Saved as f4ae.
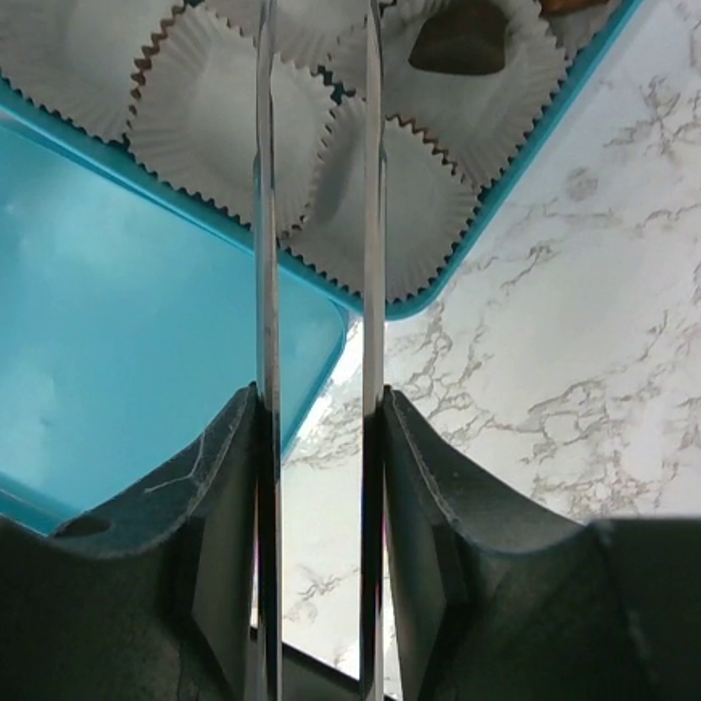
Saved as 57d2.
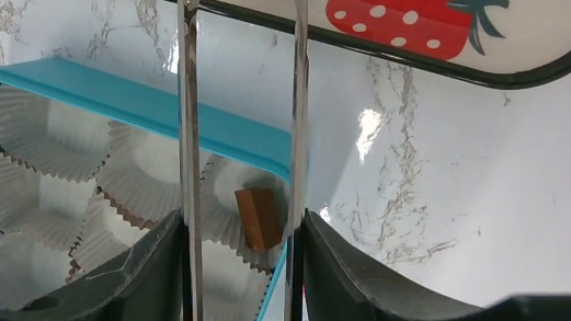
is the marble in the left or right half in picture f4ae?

Right

